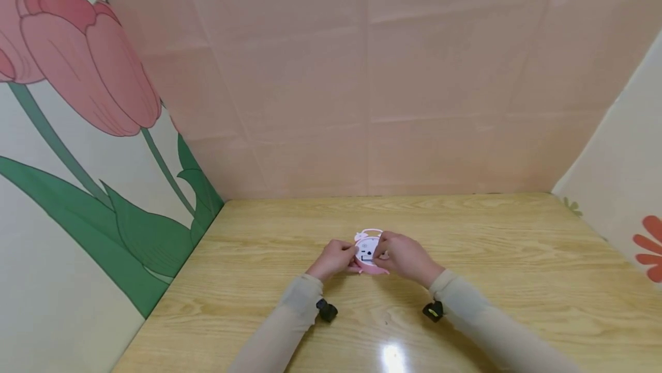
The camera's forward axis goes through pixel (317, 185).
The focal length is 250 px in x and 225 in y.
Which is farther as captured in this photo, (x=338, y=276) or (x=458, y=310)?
(x=338, y=276)

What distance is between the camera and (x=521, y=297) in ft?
1.54

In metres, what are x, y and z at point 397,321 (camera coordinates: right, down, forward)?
(0.149, 0.282, 0.459)

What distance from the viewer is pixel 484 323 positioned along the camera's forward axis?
0.36 m

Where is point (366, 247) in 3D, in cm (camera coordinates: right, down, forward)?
(11.4, 15.9, 57.5)

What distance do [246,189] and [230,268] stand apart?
0.982ft

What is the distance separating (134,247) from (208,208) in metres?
0.28

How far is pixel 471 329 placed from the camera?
36.4 centimetres

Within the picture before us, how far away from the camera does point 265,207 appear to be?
2.643 feet

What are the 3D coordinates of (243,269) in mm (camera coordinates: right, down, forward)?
(-181, 227, 602)

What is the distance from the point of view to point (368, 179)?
2.454 ft

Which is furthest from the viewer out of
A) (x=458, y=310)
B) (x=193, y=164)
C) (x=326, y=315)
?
(x=193, y=164)

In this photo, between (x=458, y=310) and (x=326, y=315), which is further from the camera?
(x=326, y=315)

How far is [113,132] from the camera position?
0.48 metres

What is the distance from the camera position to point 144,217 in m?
0.53

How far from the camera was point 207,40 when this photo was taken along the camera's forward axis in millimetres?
510

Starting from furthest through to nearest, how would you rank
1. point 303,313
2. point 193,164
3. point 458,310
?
point 193,164 → point 303,313 → point 458,310

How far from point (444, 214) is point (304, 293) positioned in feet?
1.54

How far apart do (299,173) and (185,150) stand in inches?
12.82

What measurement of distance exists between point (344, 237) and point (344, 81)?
42.0 centimetres

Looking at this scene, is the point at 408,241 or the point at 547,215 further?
the point at 547,215

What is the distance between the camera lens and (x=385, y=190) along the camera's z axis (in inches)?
30.51

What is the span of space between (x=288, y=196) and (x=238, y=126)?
0.987ft
